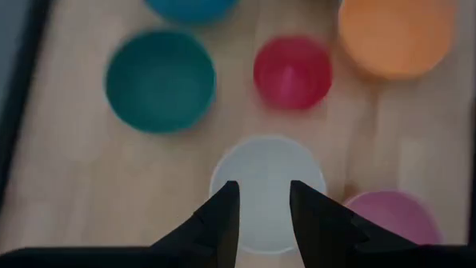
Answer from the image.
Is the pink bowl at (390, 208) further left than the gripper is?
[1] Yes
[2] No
[2] No

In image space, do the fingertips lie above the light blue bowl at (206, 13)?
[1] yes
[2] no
[2] no

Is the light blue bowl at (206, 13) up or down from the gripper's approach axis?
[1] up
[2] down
[1] up

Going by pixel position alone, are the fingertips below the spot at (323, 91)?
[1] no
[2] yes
[2] yes

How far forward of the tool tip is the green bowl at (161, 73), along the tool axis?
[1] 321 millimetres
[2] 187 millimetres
[1] 321 millimetres

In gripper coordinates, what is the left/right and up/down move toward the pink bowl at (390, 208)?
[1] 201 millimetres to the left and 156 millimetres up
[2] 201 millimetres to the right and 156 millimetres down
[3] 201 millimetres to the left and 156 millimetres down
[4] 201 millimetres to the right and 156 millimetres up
[2] 201 millimetres to the right and 156 millimetres down

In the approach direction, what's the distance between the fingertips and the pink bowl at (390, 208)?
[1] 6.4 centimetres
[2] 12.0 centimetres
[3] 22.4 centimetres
[3] 22.4 centimetres

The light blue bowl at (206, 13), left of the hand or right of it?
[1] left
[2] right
[1] left

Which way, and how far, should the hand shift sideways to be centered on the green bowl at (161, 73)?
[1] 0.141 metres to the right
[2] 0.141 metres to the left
[2] 0.141 metres to the left

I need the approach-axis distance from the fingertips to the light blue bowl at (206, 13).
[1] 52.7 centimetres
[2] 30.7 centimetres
[2] 30.7 centimetres

